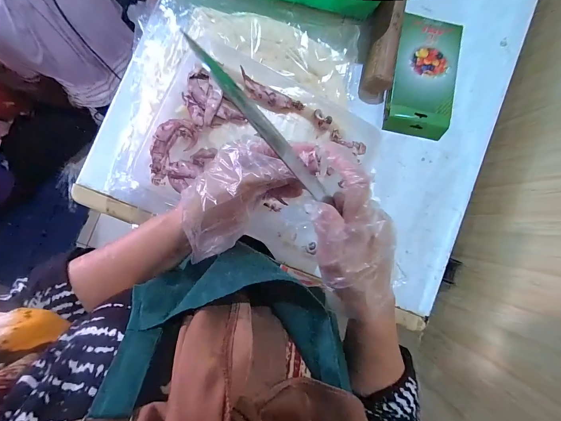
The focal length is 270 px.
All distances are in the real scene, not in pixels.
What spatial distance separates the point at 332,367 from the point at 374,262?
9.5 cm

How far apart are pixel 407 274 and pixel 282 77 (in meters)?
0.40

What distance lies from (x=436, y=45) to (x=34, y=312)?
0.67 meters

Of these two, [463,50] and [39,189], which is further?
[39,189]

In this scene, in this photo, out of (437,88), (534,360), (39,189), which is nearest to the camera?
(534,360)

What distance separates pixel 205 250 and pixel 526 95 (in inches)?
26.73

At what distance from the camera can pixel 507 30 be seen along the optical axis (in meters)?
0.51

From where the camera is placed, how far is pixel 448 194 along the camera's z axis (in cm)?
49.7

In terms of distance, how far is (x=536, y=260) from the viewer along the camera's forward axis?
0.45m

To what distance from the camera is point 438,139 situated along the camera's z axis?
19.37 inches

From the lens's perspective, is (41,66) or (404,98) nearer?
(404,98)

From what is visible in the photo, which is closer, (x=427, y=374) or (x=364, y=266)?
(x=364, y=266)

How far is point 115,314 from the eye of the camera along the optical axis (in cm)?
20.8

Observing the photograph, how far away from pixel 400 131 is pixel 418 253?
226mm

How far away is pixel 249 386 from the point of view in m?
0.20

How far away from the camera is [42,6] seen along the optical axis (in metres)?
0.73

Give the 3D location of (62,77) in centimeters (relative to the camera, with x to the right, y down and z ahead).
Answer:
(-72.3, -44.2, 87.3)

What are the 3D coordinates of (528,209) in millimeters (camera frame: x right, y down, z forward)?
(439, -2, 480)

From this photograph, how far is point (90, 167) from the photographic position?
44.6cm

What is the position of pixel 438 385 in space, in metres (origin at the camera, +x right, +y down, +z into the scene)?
(0.274, 0.303, 0.473)

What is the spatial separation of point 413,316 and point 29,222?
151.1cm

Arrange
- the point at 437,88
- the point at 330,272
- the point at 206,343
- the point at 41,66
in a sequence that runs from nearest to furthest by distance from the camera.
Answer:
the point at 206,343 → the point at 330,272 → the point at 437,88 → the point at 41,66

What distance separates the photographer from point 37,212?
1180 millimetres
